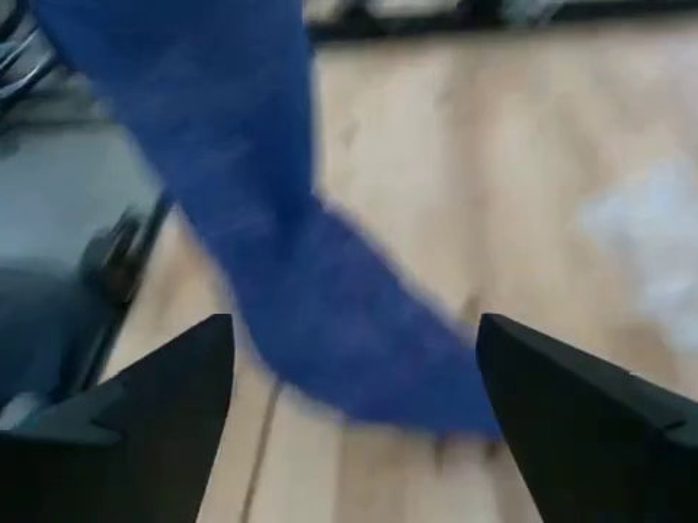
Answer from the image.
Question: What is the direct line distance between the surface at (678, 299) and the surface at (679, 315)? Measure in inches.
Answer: 0.5

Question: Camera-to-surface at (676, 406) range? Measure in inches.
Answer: 2.7

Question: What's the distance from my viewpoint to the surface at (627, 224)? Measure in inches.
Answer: 16.2

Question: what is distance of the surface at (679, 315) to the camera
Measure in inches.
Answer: 13.8

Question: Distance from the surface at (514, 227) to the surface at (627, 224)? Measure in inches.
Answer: 3.6

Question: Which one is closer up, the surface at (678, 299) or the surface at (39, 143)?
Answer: surface at (678, 299)

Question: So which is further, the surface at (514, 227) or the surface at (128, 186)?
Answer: surface at (128, 186)

